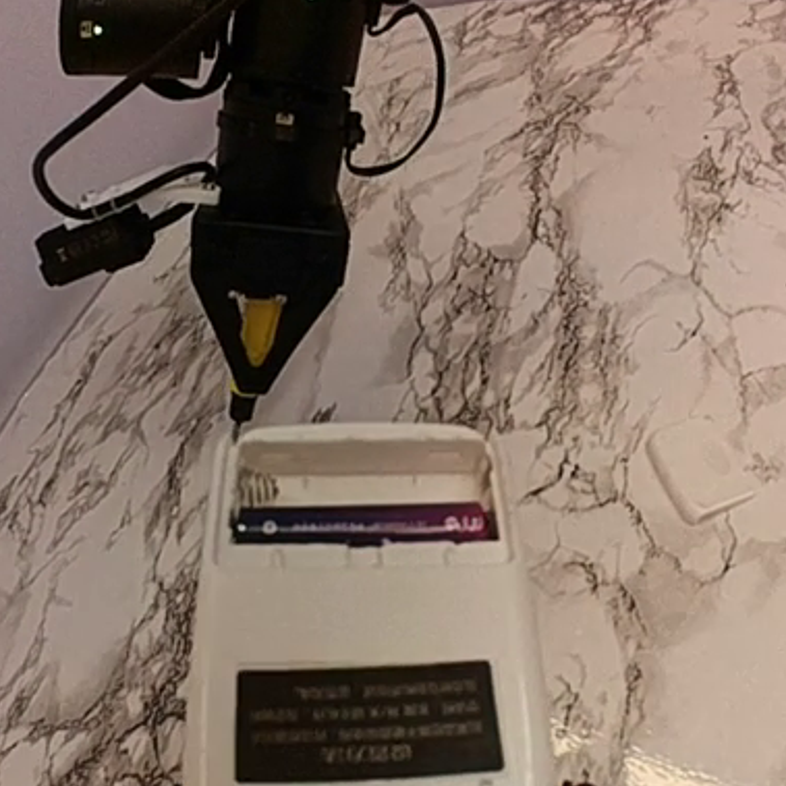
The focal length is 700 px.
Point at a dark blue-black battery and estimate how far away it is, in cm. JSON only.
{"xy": [366, 523], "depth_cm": 11.9}
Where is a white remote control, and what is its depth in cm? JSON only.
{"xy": [366, 718], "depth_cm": 9.3}
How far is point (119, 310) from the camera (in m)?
0.573
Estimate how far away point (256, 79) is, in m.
0.256
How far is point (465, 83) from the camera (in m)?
0.561
